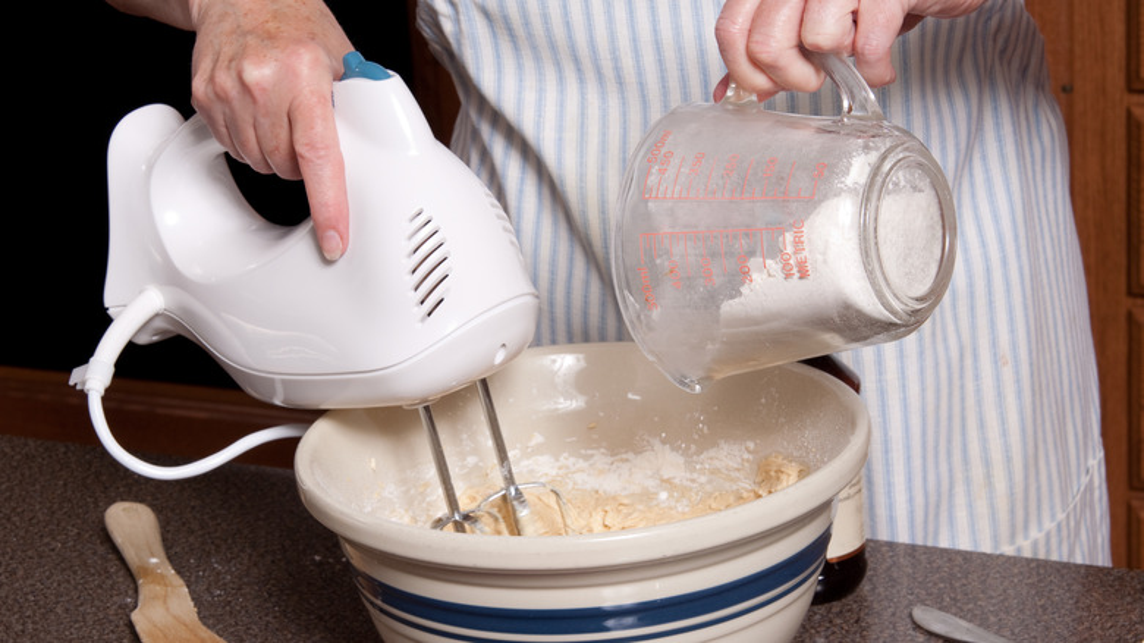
Looking through the camera, the glass bottle is about 949 mm away.
Looking through the camera, the glass measuring cup is about 815 mm away.
Looking through the camera, the bowl rim is about 790 mm away.
Looking through the camera, the white hand mixer is about 898 mm away.
Looking through the camera, pixel <814, 404> is about 940 mm away.
Looking through the camera, pixel <392, 204> is about 874 mm away.
The photo places pixel <624, 452> at a depth of 1024 mm.
From where the picture was taken, pixel <147, 132> is about 986 mm away.
